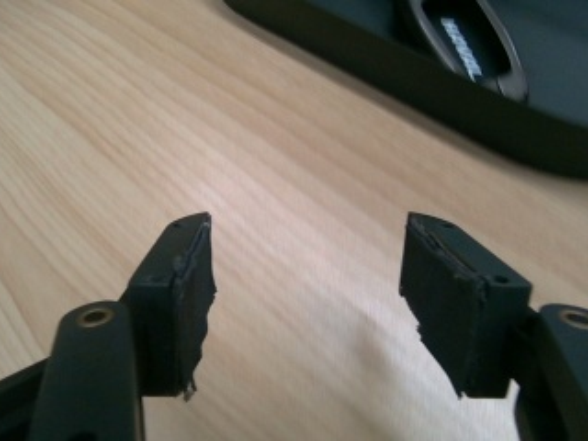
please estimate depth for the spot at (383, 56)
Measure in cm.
Close to 17.7 cm.
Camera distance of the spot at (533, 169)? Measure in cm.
16.9 cm or so.
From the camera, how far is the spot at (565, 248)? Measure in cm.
I'd say 15.4 cm.
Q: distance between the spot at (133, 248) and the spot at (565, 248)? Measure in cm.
I get 16.8 cm.
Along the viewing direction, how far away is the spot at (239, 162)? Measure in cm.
Roughly 17.9 cm.
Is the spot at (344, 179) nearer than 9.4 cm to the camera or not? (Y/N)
N.
